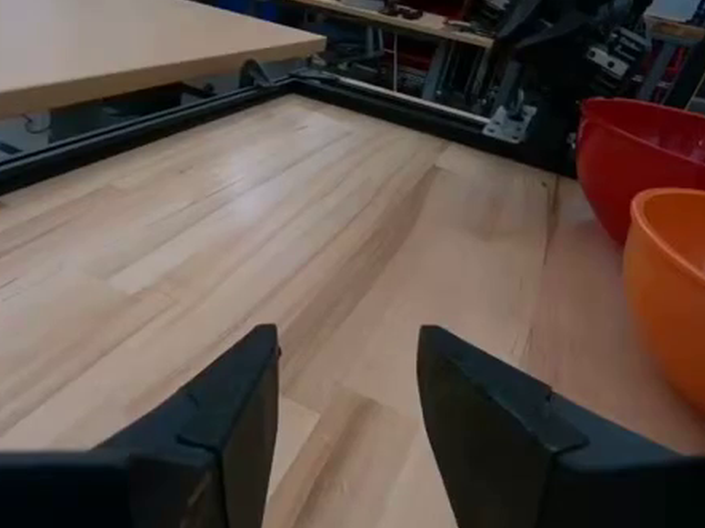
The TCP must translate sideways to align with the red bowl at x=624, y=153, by 26.4 cm right.
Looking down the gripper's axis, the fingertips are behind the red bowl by 36.2 cm.
